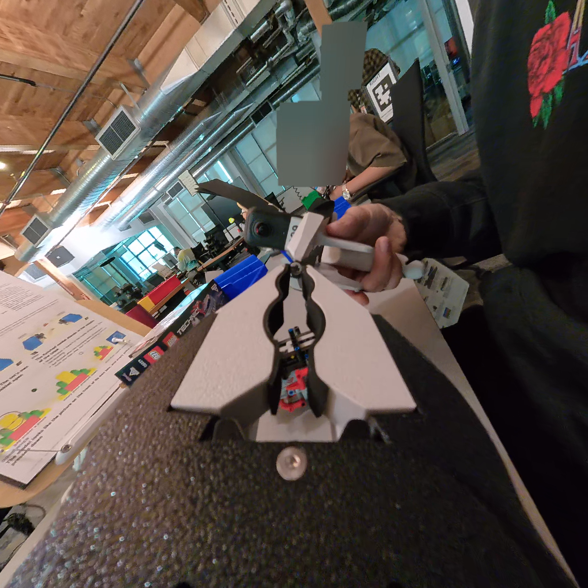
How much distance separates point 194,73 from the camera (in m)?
3.044

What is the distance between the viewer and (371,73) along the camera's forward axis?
1762 mm

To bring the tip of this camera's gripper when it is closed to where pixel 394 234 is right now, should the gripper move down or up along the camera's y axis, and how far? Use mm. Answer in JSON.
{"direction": "up", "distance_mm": 51}

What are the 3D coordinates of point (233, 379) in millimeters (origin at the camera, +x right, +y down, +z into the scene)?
(-17, 25, 71)

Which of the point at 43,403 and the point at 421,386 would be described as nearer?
the point at 421,386

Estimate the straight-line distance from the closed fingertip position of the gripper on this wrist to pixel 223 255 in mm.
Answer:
3601

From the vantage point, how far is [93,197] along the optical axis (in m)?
4.321

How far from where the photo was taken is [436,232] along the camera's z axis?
0.302 meters

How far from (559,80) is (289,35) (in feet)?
18.677

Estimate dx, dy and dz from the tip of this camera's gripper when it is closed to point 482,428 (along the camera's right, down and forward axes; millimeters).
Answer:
(46, 47, -92)

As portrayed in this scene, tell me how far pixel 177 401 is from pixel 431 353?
0.274 m

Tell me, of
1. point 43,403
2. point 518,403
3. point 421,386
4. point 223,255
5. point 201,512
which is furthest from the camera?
point 223,255

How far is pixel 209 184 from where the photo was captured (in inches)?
56.50

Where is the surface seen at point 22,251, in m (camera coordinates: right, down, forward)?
(-5.277, -0.824, 4.795)

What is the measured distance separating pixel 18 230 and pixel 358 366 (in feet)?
23.394

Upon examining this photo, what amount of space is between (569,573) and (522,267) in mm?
228

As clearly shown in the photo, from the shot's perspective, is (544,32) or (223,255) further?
(223,255)

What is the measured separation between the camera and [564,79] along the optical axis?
145 mm

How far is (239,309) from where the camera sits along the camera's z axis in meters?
0.099

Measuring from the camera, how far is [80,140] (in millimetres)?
3720

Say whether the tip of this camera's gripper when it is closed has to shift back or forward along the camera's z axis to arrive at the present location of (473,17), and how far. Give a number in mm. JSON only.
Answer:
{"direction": "forward", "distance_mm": 397}

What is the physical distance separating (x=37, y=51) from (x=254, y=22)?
2198 mm

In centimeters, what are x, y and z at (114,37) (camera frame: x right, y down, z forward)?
(-167.7, -239.8, 230.7)

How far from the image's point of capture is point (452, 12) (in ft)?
1.882

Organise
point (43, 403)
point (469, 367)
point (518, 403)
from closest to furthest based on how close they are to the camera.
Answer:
point (518, 403)
point (469, 367)
point (43, 403)

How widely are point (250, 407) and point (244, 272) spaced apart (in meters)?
0.866
